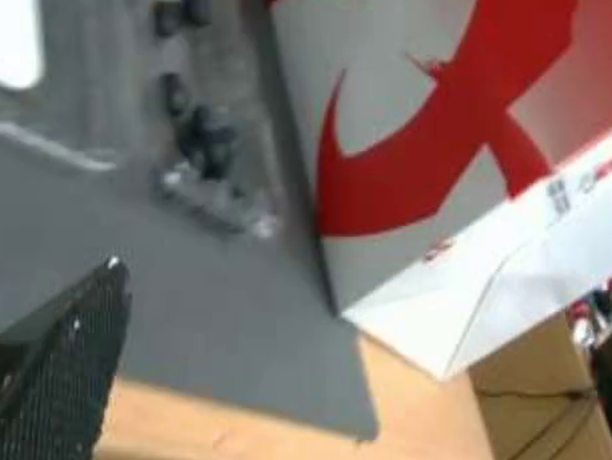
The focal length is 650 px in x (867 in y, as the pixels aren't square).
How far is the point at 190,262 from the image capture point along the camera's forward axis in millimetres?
302

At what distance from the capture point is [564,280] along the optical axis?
0.479 m

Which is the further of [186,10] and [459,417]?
[459,417]

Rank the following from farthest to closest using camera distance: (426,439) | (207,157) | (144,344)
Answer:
(426,439) > (207,157) > (144,344)

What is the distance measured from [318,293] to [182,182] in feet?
0.385

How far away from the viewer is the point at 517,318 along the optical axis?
0.509 meters

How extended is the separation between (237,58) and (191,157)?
0.107m

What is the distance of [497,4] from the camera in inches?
15.00

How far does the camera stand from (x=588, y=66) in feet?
1.159

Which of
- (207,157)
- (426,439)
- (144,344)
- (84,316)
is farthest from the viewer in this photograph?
(426,439)

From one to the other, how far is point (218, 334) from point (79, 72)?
0.105 metres

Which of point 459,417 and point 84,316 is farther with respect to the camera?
point 459,417

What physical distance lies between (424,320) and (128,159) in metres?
0.239

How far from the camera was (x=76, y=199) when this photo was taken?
25.4cm

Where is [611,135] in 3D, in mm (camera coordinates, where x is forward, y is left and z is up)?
(349, -168, 39)

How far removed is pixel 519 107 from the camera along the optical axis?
0.369 metres

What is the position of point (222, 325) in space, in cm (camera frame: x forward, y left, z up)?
(30.7, 3.8, -3.3)

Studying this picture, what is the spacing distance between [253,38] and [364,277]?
0.152m

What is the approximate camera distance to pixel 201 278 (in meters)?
0.304

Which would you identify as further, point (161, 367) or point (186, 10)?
point (186, 10)

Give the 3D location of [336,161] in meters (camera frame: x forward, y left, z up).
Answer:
(0.429, -0.021, 0.034)

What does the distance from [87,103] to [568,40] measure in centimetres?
25.7

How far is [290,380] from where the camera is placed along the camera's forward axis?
0.339 metres
